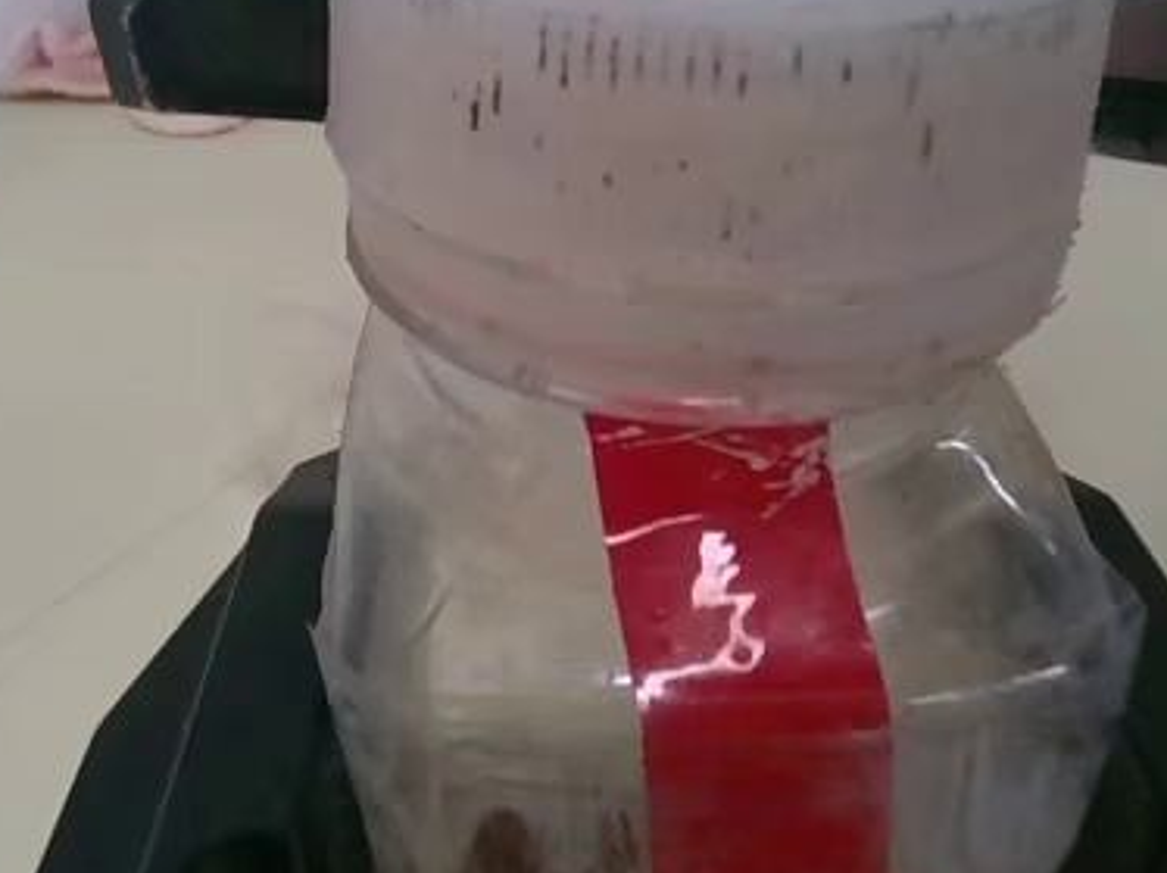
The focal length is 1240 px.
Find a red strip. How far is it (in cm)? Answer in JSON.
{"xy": [728, 840], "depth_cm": 5.9}
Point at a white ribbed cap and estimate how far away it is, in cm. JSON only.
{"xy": [756, 176], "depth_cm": 5.4}
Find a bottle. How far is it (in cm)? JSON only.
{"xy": [728, 637], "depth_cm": 5.7}
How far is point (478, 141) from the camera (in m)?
0.057
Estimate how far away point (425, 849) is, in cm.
6.2
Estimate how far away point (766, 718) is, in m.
0.056
